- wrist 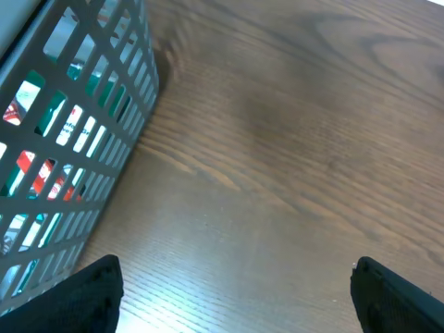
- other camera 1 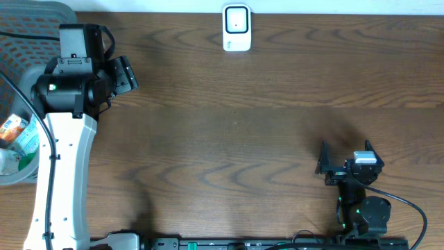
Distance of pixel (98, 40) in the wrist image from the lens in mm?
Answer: Depth: 180 mm.
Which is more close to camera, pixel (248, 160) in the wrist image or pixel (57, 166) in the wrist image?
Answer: It looks like pixel (57, 166) in the wrist image is nearer.
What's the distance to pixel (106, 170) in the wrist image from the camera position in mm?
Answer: Somewhere near 286 mm.
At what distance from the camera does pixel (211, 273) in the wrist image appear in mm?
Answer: It's about 355 mm away.
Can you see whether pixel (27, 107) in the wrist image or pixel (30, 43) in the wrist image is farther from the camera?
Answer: That's pixel (27, 107) in the wrist image.
